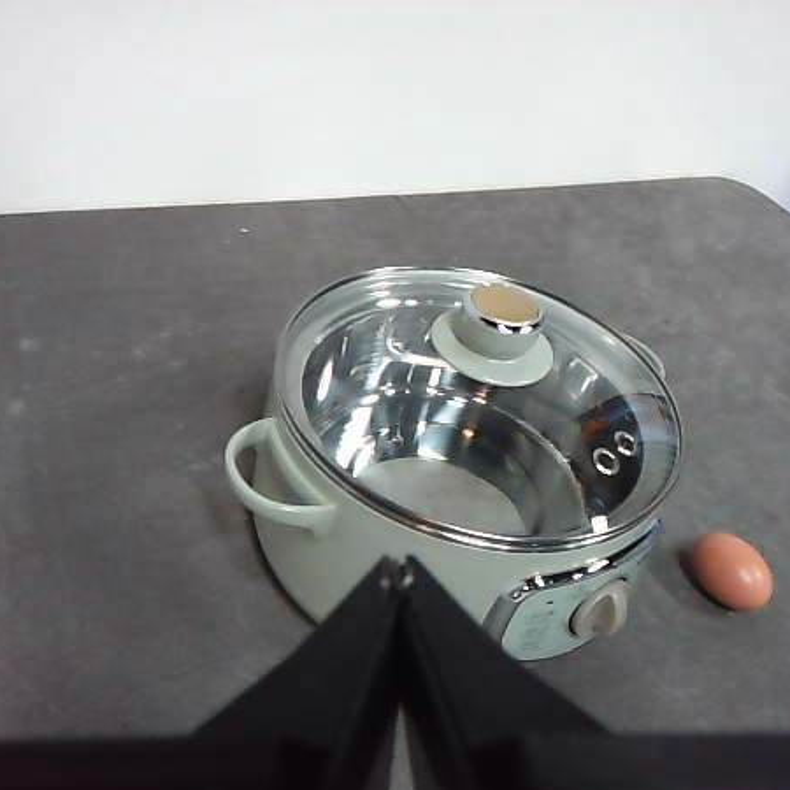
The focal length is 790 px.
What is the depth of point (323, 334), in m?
0.48
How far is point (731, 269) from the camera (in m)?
0.93
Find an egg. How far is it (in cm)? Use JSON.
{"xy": [731, 569], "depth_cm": 53.7}
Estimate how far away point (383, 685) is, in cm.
10.8
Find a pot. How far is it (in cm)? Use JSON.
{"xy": [350, 529], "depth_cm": 39.2}
